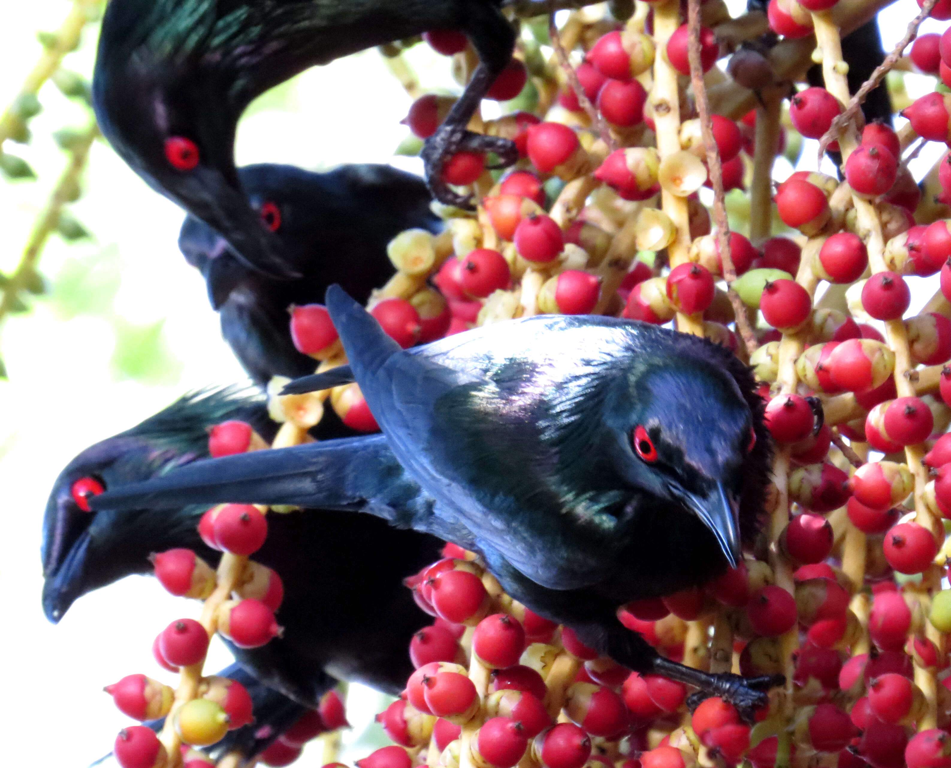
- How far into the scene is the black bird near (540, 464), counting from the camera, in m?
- 0.442 m or so.
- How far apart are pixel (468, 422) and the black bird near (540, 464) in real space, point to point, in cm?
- About 2.5 cm.
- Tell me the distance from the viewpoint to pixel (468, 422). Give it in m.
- 0.453 m or so.
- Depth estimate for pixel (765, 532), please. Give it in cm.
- That's 43.2 cm.
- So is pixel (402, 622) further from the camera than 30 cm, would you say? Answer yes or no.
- yes
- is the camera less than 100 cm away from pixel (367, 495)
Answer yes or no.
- yes
